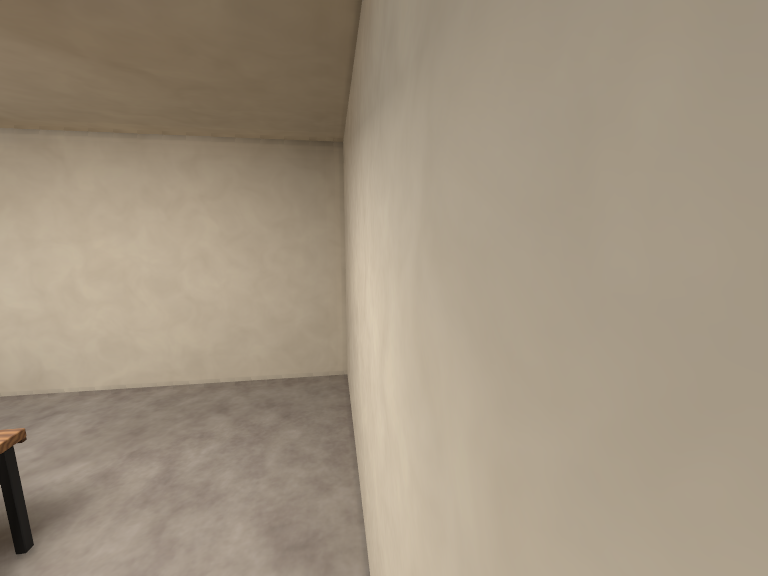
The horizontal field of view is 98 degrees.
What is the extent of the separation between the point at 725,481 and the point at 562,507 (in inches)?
5.39

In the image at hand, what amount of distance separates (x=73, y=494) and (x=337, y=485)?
1.956 meters

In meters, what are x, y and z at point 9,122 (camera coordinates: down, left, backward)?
(-1.654, 3.744, -3.341)

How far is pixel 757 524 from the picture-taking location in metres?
0.137

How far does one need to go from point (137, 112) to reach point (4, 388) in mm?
3679

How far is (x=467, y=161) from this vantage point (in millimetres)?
417

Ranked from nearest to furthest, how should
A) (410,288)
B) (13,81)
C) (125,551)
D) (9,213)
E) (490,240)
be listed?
(490,240) < (410,288) < (125,551) < (13,81) < (9,213)

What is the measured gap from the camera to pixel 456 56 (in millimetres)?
444

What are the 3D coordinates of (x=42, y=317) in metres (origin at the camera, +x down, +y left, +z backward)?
(0.342, 3.965, -3.880)

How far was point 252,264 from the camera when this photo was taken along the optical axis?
4.140 meters

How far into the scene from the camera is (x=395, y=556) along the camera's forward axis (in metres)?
1.029

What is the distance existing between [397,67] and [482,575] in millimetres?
982

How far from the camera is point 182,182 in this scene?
3869 mm

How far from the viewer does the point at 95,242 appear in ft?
12.581

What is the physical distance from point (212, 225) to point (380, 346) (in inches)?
140.05

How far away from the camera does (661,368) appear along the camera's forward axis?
0.176m

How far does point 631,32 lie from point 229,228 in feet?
14.335

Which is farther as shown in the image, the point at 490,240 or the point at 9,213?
the point at 9,213

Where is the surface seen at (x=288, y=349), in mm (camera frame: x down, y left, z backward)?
(808, 1254, -4389)

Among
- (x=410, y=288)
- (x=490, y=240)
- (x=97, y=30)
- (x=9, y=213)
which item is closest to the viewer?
(x=490, y=240)

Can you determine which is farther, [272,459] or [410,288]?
[272,459]

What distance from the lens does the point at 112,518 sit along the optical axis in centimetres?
228.2
